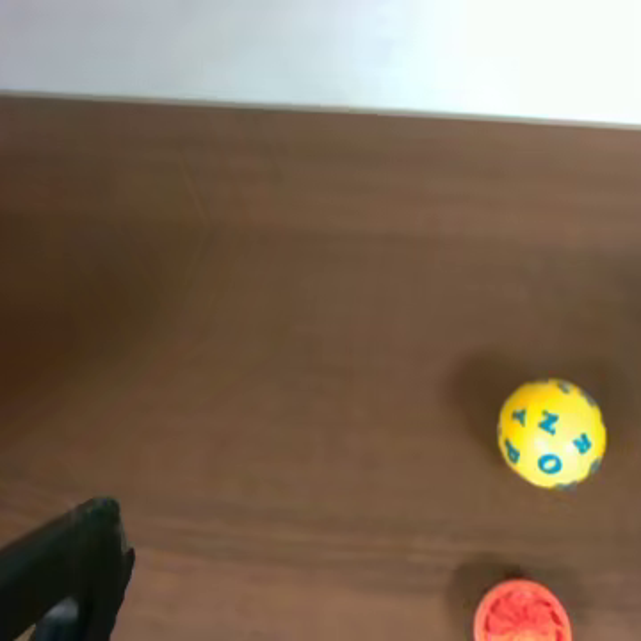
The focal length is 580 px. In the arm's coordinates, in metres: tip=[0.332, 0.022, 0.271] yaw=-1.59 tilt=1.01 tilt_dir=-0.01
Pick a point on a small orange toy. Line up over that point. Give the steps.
Small orange toy: pixel (515, 604)
Going straight down, the gripper lands at: (412, 635)
Offset right in the picture ≈ 0.058 m
Offset up in the picture ≈ 0.014 m
Picture right, in the arm's axes = (cos(yaw), sin(yaw)) = (cos(-1.59), sin(-1.59)) = (-0.019, -1.000)
Picture up, in the arm's axes = (-sin(yaw), cos(yaw)) = (1.000, -0.019)
Move = offset right × picture right + offset up × picture up = 0.058 × (-0.019, -1.000) + 0.014 × (1.000, -0.019) = (0.013, -0.058) m
New position = tip + move = (0.332, 0.022) + (0.013, -0.058) = (0.345, -0.036) m
Length of the move = √(0.013² + (-0.058)²) = 0.059 m
Lined up before moving (within 0.02 m)? 0.059 ≥ 0.02, so no
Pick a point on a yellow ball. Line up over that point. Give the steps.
Yellow ball: pixel (551, 426)
Going straight down, the gripper lands at: (412, 635)
Offset right in the picture ≈ 0.080 m
Offset up in the picture ≈ 0.103 m
Picture right, in the arm's axes = (cos(yaw), sin(yaw)) = (cos(-1.59), sin(-1.59)) = (-0.019, -1.000)
Picture up, in the arm's axes = (-sin(yaw), cos(yaw)) = (1.000, -0.019)
Move = offset right × picture right + offset up × picture up = 0.080 × (-0.019, -1.000) + 0.103 × (1.000, -0.019) = (0.101, -0.082) m
New position = tip + move = (0.332, 0.022) + (0.101, -0.082) = (0.433, -0.060) m
Length of the move = √(0.101² + (-0.082)²) = 0.130 m
Lined up before moving (within 0.02 m)? 0.130 ≥ 0.02, so no
